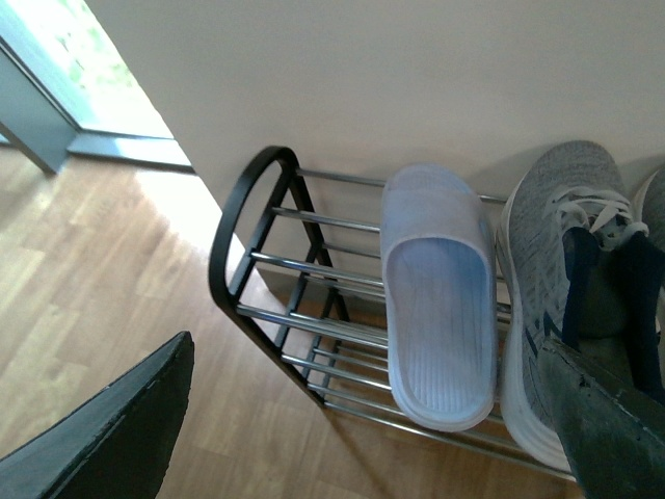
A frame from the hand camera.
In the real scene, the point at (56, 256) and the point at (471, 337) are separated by 133.0 cm, point to point.
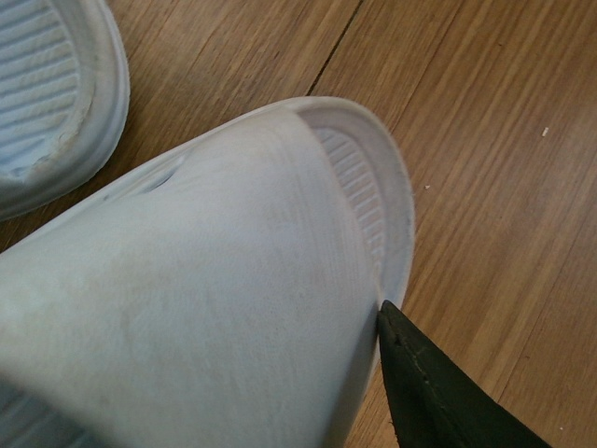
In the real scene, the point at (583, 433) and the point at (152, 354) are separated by 26.2 cm, point to point.
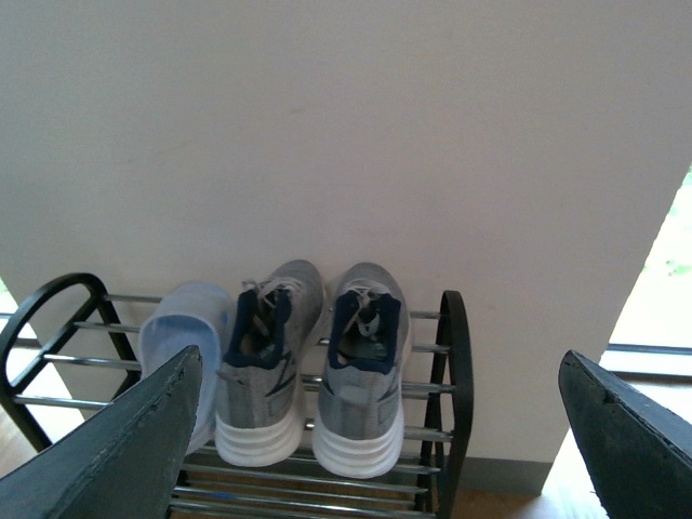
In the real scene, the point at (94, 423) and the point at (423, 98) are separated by 48.8 cm, point to point.
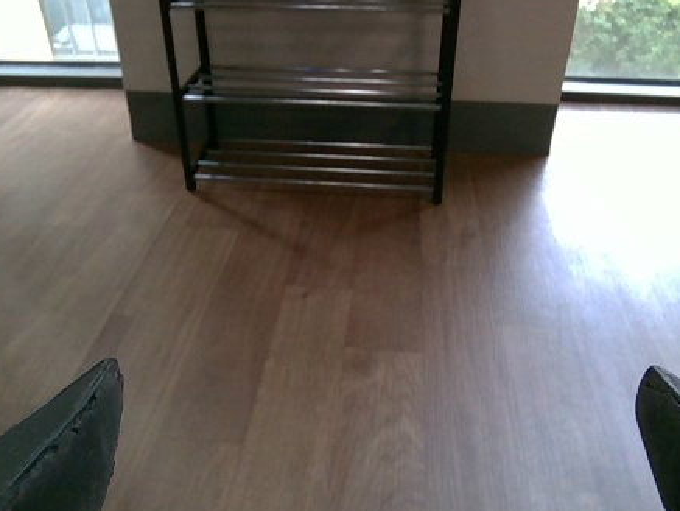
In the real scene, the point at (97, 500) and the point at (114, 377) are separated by 1.8 cm, point to point.
